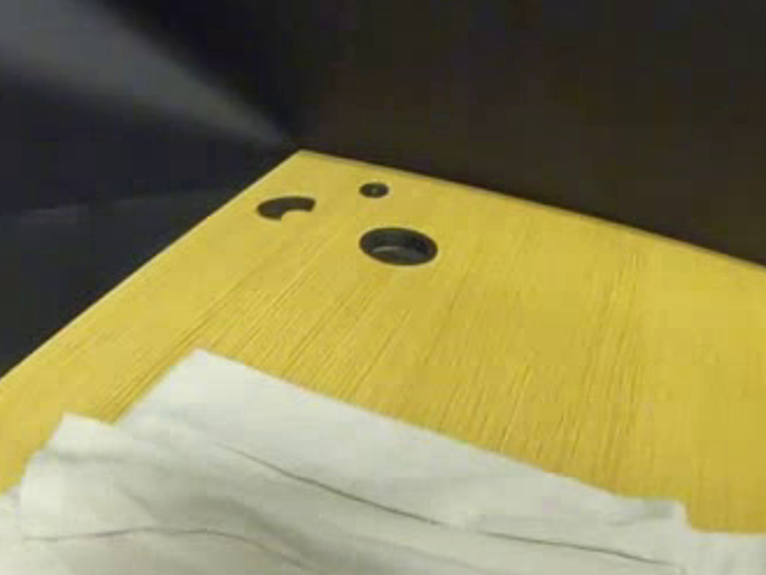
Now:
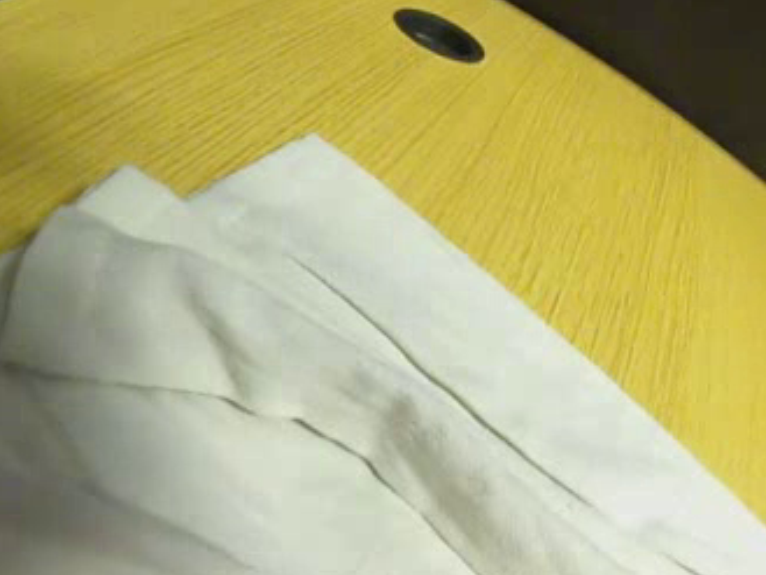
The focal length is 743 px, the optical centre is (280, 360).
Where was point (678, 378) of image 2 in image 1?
[631, 455]
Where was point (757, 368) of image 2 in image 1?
[714, 423]
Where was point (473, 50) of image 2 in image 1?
[430, 248]
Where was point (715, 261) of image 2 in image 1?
[665, 348]
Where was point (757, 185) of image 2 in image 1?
[712, 259]
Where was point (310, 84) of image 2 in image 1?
[298, 331]
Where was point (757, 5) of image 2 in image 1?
[640, 112]
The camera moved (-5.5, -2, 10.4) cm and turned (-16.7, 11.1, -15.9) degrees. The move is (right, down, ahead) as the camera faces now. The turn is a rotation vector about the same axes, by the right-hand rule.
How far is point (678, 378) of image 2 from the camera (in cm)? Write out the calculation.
In image 1: (631, 455)
Lens distortion: too large to triangulate
Depth by eye ≈ 25.2 cm
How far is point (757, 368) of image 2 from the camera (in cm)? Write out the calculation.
In image 1: (714, 423)
Lens distortion: too large to triangulate
Depth by eye ≈ 27.6 cm
